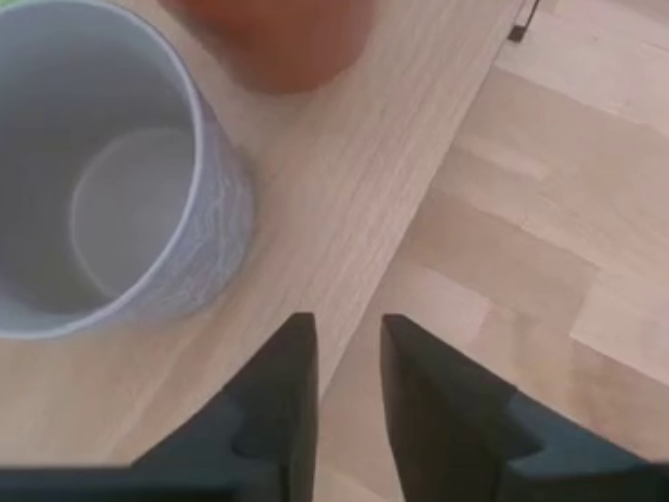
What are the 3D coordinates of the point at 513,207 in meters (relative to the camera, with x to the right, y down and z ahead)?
(0.114, -0.028, 0.381)

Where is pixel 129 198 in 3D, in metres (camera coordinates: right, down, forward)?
(-0.088, -0.023, 0.248)

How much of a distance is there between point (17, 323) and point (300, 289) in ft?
0.352

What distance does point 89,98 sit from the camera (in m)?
0.225

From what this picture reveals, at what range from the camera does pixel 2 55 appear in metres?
0.189

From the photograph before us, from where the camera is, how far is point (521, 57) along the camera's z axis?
39.5cm

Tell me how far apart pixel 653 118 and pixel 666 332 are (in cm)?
13.3

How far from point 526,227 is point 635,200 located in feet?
0.221

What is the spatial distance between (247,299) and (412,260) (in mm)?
169

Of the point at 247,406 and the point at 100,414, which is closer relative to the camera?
the point at 247,406

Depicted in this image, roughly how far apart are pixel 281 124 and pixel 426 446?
0.619ft

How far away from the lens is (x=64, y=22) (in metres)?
0.186

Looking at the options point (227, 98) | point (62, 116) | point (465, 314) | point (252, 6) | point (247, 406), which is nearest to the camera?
point (247, 406)

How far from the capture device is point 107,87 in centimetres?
22.3

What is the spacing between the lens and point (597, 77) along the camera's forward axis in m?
0.387

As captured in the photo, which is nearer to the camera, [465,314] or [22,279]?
[22,279]

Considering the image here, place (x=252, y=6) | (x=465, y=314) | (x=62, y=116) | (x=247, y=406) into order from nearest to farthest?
1. (x=247, y=406)
2. (x=252, y=6)
3. (x=62, y=116)
4. (x=465, y=314)

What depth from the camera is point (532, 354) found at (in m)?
0.367

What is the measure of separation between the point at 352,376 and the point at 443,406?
307 mm

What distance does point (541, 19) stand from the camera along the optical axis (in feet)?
1.302

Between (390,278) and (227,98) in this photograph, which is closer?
(227,98)

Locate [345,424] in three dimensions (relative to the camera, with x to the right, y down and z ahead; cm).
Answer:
(0.6, 11.0, 37.4)

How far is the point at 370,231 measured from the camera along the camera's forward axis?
23.7cm
